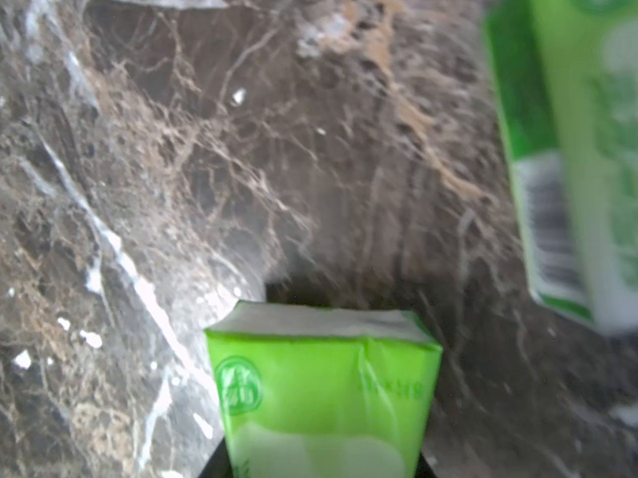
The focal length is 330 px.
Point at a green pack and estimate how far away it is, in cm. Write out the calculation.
Pixel: (325, 378)
Edge pixels: (222, 418), (426, 418)
Apparent span = 426 - 222 = 204 px
True span ≈ 4.4 cm
Distance from the camera = focal length · true span / apparent span = 330 · 4.4 / 204 = 7.1 cm
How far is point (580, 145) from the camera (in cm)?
6.8
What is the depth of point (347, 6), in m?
0.096
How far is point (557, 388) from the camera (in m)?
0.097
